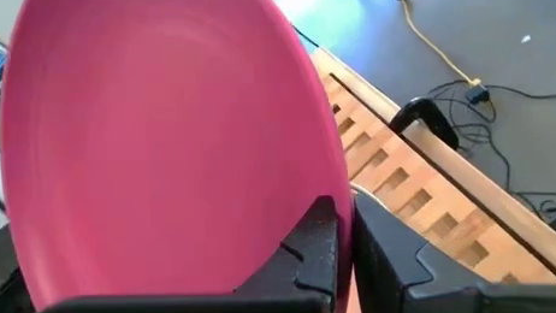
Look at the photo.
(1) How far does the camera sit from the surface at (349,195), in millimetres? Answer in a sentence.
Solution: From the viewpoint of this photo, the surface at (349,195) is 94 millimetres away.
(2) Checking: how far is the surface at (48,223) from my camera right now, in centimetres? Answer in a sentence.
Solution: The surface at (48,223) has a depth from the camera of 18.2 centimetres.
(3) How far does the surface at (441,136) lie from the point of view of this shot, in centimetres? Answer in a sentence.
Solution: The surface at (441,136) appears at a camera distance of 50.4 centimetres.
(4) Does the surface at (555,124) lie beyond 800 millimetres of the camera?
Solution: Yes.
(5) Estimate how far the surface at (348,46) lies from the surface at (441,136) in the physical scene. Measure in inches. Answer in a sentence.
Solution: Measured in 3D, the distance from the surface at (441,136) to the surface at (348,46) is 61.6 inches.
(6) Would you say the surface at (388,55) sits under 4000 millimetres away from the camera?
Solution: Yes.
